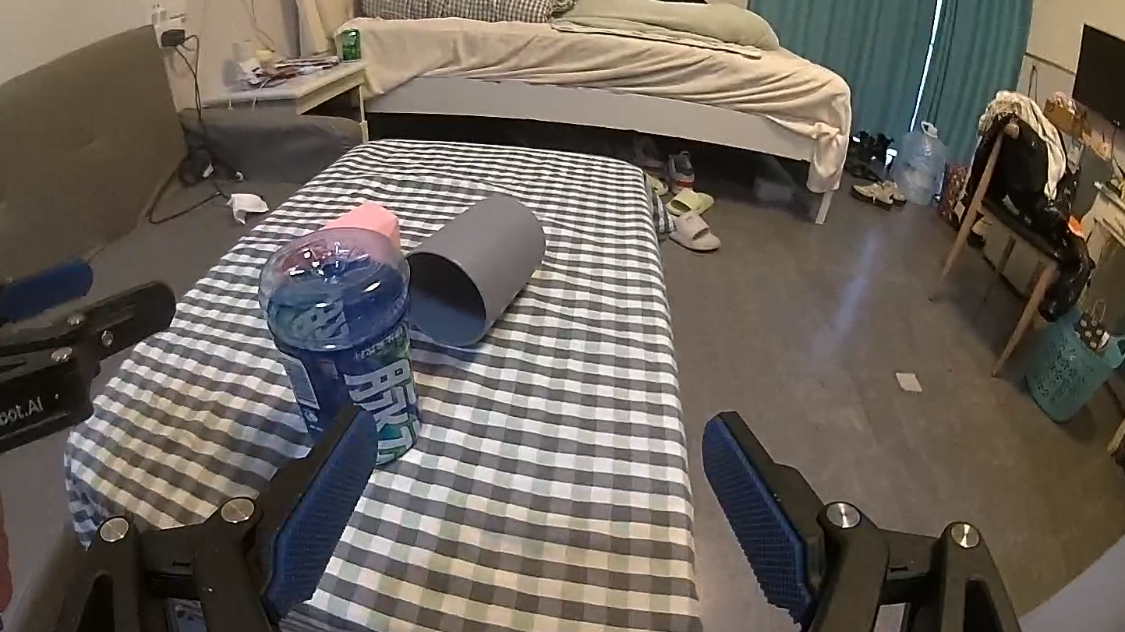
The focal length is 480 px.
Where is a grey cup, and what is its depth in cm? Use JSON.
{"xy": [482, 277], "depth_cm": 28.8}
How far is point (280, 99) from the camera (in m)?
1.145
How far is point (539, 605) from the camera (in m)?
0.178
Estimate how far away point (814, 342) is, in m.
1.139
